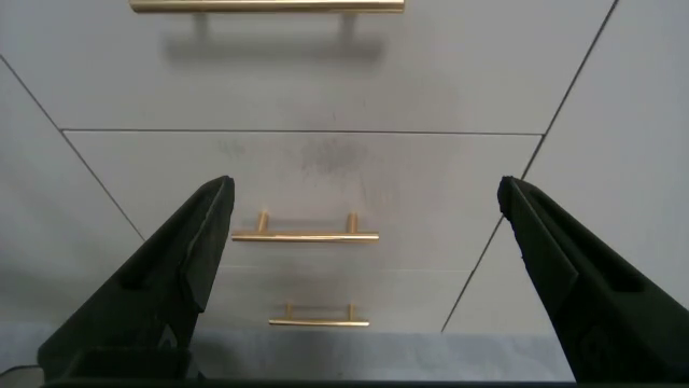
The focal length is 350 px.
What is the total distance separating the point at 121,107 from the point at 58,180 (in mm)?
152

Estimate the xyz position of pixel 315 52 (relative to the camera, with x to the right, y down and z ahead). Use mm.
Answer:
(-18, -95, 238)

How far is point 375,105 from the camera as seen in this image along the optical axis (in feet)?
0.900

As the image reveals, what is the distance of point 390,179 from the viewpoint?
1.129 ft

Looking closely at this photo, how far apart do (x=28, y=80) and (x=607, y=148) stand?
18.58 inches

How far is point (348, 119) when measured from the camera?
0.285m

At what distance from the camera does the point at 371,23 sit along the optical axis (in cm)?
22.1

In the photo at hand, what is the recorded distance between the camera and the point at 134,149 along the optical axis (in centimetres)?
31.5

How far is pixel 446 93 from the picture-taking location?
0.871ft

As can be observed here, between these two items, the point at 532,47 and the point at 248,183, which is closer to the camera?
the point at 532,47

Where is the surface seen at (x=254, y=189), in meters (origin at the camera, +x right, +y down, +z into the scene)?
(-0.091, -0.004, 0.359)

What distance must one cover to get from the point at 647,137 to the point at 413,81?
0.215m

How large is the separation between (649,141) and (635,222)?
14.2 centimetres

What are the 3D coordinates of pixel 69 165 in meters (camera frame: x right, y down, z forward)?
(-0.265, -0.026, 0.335)

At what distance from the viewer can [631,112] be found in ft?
0.906

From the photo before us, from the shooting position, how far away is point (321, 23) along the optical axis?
0.724 feet

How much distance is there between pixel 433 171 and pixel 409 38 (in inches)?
5.52

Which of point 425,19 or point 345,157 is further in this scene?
point 345,157

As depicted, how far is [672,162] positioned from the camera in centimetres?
32.0

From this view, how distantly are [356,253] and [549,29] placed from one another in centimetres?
32.6

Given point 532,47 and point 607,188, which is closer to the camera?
point 532,47
